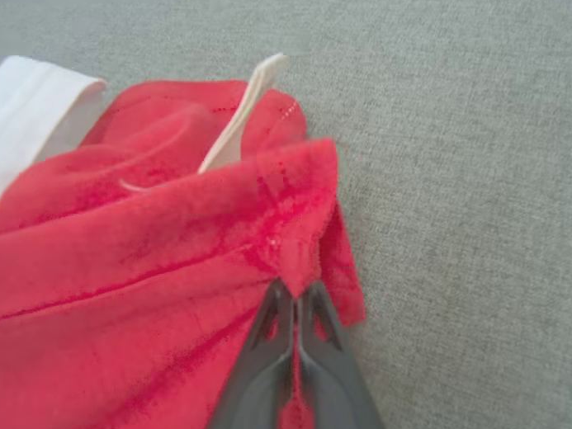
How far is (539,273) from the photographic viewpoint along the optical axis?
0.360 feet

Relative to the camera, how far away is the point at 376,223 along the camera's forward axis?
13.1cm

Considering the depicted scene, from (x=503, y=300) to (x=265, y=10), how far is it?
0.178 metres

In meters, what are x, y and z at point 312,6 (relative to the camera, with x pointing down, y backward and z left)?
(-0.102, -0.205, -0.013)

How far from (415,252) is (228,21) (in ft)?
0.519

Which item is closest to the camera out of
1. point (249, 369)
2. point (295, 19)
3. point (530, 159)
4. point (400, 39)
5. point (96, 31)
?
point (249, 369)

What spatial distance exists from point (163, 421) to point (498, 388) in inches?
3.44

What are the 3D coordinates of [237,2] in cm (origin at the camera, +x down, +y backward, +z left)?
(-11.1, -22.3, 2.5)

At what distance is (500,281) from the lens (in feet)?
0.365

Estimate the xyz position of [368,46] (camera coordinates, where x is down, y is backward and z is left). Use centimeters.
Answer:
(-7.2, -17.7, -3.5)

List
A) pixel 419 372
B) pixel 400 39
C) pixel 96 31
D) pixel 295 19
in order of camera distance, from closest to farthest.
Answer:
1. pixel 419 372
2. pixel 400 39
3. pixel 295 19
4. pixel 96 31

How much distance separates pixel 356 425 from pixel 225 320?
58mm

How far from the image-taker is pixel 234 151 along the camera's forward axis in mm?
136

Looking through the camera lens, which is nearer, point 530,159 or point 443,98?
point 530,159

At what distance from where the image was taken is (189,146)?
14.2cm

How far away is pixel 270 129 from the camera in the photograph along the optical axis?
0.147m

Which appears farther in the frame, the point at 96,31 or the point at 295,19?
the point at 96,31

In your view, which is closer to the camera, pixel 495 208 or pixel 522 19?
pixel 495 208

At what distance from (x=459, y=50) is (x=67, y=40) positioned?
0.216 m

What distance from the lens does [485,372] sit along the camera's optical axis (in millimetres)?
101

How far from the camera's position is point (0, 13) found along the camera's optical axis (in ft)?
0.988

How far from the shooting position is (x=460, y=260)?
117 mm

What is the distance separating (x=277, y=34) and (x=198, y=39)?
0.138 ft
